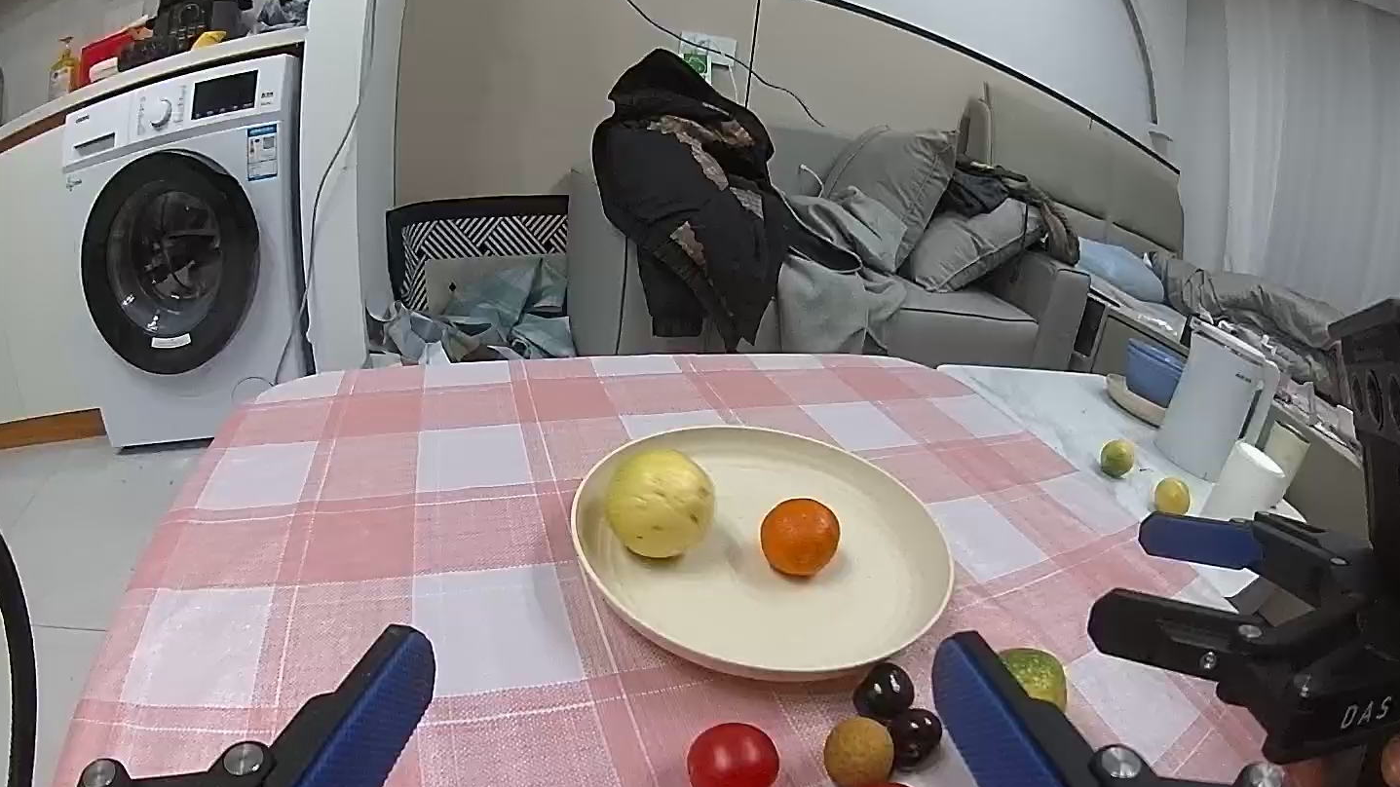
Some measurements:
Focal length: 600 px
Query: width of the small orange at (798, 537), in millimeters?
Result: 39 millimeters
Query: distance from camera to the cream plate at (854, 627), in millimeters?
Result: 269 millimeters
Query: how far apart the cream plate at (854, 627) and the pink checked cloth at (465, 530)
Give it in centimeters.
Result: 20.5 centimeters
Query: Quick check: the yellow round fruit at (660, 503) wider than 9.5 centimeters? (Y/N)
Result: N
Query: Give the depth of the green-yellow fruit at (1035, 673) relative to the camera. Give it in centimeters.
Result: 19.3 centimeters
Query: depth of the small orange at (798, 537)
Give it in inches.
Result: 11.0 inches
